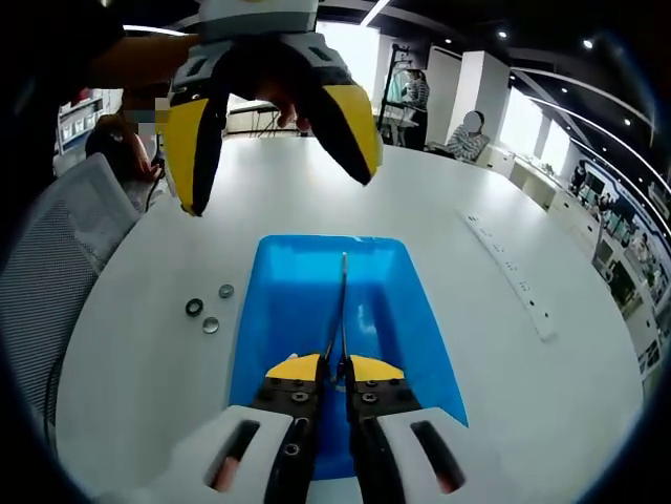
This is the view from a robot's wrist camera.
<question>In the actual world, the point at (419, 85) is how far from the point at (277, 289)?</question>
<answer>~274.7 cm</answer>
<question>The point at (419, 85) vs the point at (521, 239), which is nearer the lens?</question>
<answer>the point at (521, 239)</answer>
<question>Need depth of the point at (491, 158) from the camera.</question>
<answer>~261.7 cm</answer>
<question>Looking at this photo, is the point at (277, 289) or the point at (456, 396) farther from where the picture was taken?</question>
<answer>the point at (277, 289)</answer>
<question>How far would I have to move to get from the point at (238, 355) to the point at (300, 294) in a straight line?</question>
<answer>~10.1 cm</answer>
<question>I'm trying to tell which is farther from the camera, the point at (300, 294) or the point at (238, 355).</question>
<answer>the point at (300, 294)</answer>
